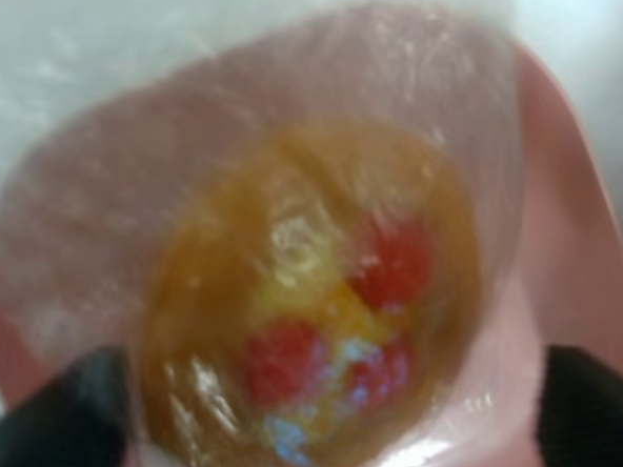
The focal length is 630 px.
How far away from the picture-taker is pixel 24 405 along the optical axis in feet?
0.293

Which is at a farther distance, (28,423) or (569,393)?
(569,393)

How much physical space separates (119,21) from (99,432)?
0.335 feet

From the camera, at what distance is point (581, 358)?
113 millimetres

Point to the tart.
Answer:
(310, 348)

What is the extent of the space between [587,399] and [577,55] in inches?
3.60

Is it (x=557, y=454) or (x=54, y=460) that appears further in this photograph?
(x=557, y=454)

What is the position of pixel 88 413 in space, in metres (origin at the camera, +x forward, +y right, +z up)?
(0.093, -0.032, -0.026)

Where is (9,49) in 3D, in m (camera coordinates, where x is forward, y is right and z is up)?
(0.155, -0.072, 0.044)

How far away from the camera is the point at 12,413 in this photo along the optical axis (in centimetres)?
8.7

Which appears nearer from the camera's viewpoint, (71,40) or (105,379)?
(105,379)

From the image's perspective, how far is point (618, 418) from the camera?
0.099m

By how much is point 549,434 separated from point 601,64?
0.094 meters

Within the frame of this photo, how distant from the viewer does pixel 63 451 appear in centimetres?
8.4

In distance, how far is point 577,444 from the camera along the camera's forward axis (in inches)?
4.32

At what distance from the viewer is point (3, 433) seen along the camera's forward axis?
8.1 cm

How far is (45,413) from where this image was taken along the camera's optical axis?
8.6 centimetres
